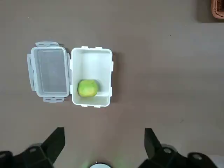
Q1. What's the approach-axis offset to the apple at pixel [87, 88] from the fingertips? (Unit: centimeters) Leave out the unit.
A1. 38

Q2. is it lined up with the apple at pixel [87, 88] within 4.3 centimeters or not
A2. no

